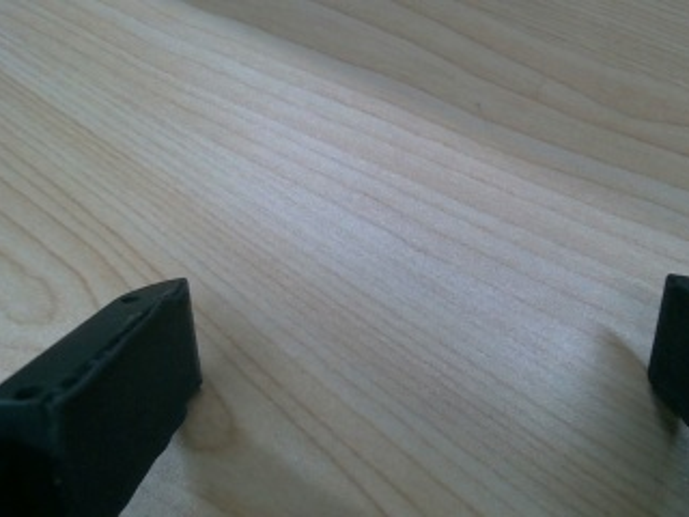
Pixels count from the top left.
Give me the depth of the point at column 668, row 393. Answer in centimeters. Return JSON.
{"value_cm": 8.6}
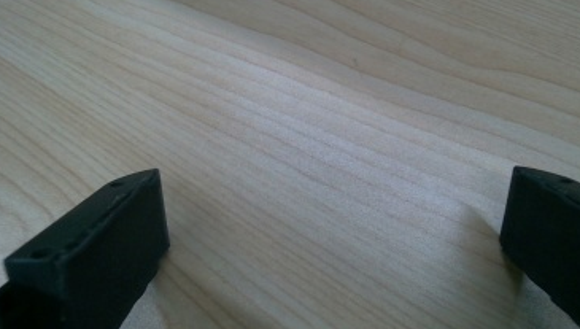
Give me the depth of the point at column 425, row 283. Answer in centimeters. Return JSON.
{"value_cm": 9.4}
